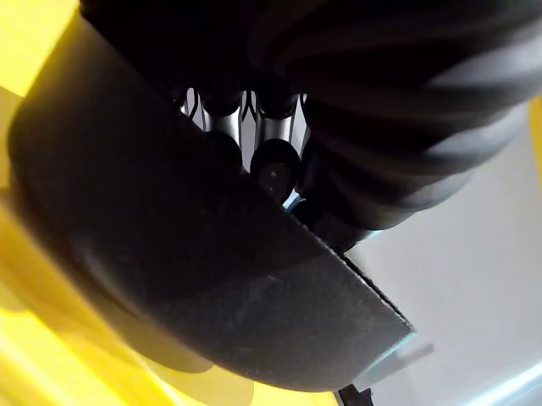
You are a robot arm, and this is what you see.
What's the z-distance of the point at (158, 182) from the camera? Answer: As far as I can tell, the point at (158, 182) is 63 mm from the camera.
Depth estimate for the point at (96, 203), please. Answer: From where the picture was taken, the point at (96, 203) is about 67 mm away.
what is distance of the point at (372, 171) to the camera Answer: Along the camera's viewing axis, the point at (372, 171) is 65 mm out.
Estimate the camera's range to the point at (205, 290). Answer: As far as I can tell, the point at (205, 290) is 69 mm from the camera.
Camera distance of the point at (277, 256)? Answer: Seen from the camera, the point at (277, 256) lies at a depth of 67 mm.
